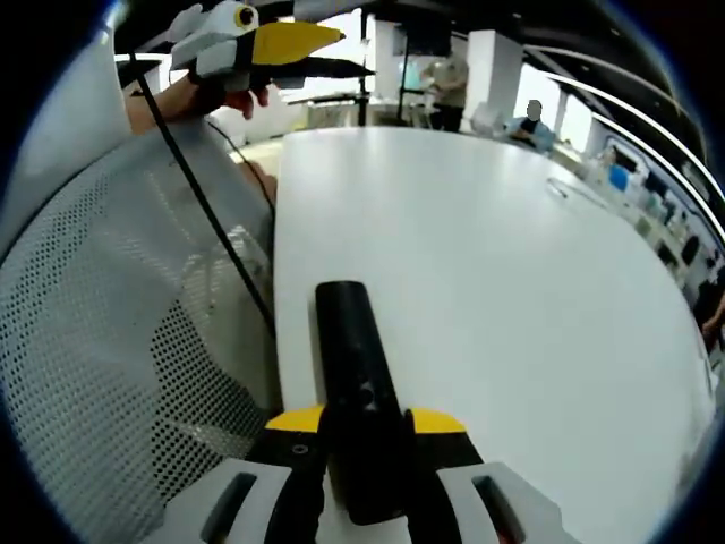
What's the as-the-crow-flies distance from the white table at (510, 285) to pixel (562, 223)?
(a) 7.7 cm
(b) 4.3 cm
(c) 25.1 cm
(d) 13.9 cm
Answer: c
Along the camera's optical axis, how much farther is the white table at (510, 285) than pixel (424, 426)?
(a) 10.7 cm
(b) 5.1 cm
Answer: a
Is the long black remote control at (349, 340) at less than 21 cm from the camera?
(a) Yes
(b) No
Answer: a
camera to pixel (397, 217) distance pls
(a) 38.2 cm
(b) 25.2 cm
(c) 16.6 cm
(d) 57.9 cm
Answer: b
Estimate the real-world distance between the long black remote control at (349, 340) and pixel (358, 130).
(a) 67.3 cm
(b) 114.3 cm
Answer: a
